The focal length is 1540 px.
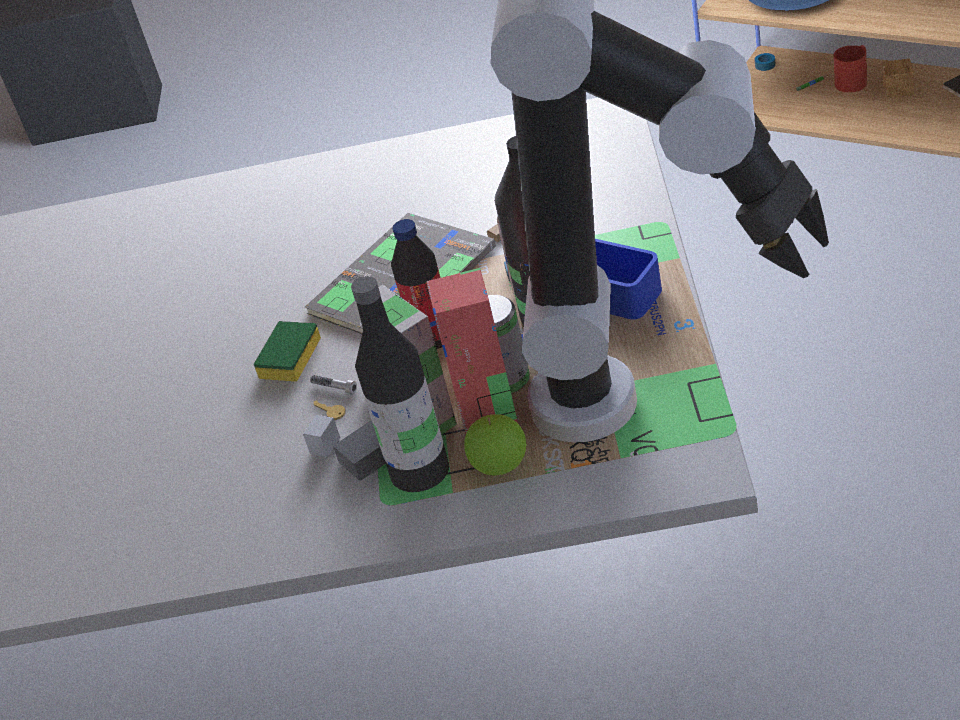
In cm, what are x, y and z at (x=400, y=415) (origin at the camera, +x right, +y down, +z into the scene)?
(-9.4, 6.5, 181.5)

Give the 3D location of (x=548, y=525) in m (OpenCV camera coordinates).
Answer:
(0.081, 0.196, 1.819)

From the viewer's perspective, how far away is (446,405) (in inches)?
76.74

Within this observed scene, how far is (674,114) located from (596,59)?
0.116 meters

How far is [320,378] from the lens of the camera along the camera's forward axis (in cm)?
207.6

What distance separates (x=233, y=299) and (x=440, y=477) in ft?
1.765

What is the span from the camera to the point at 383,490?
1913 mm

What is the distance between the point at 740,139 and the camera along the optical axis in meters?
1.667

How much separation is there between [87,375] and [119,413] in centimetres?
11.2

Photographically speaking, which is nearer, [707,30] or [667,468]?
[667,468]

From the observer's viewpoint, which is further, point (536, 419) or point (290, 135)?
point (290, 135)

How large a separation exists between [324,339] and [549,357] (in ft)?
1.460

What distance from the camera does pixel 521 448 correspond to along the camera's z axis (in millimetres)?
1866

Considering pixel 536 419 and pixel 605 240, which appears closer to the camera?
pixel 536 419

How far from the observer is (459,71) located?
3895 mm

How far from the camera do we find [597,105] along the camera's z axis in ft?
8.138

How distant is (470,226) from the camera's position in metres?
2.297
